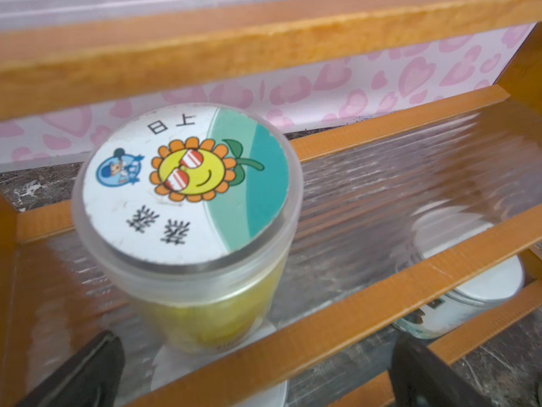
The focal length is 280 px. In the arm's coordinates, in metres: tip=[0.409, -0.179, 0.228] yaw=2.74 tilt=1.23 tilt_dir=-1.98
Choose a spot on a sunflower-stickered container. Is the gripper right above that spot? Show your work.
Sunflower-stickered container: at (186, 198)
Spot straight below the gripper: (250, 381)
Offset right in the picture ≈ -0.024 m
Offset up in the picture ≈ 0.034 m
Picture right, in the arm's axes = (cos(yaw), sin(yaw)) = (cos(2.74), sin(2.74)) = (-0.920, 0.391)
Picture up, in the arm's axes = (-sin(yaw), cos(yaw)) = (-0.391, -0.920)
Move = offset right × picture right + offset up × picture up = -0.024 × (-0.920, 0.391) + 0.034 × (-0.391, -0.920) = (0.009, -0.041) m
Goal = tip + move = (0.409, -0.179) + (0.009, -0.041) = (0.418, -0.220) m
Distance to move = √(0.009² + (-0.041)²) = 0.042 m
Lined up (within 0.02 m)? 0.042 ≥ 0.02, so no
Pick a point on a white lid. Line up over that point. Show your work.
White lid: at (445, 226)
Spot straight below the gripper: (250, 381)
Offset right in the picture ≈ 0.137 m
Offset up in the picture ≈ 0.089 m
Picture right, in the arm's axes = (cos(yaw), sin(yaw)) = (cos(2.74), sin(2.74)) = (-0.920, 0.391)
Picture up, in the arm's axes = (-sin(yaw), cos(yaw)) = (-0.391, -0.920)
Move = offset right × picture right + offset up × picture up = 0.137 × (-0.920, 0.391) + 0.089 × (-0.391, -0.920) = (-0.161, -0.028) m
Goal = tip + move = (0.409, -0.179) + (-0.161, -0.028) = (0.248, -0.207) m
Distance to move = √((-0.161)² + (-0.028)²) = 0.163 m
Lined up to begin with (within 0.02 m)? 0.163 ≥ 0.02, so no
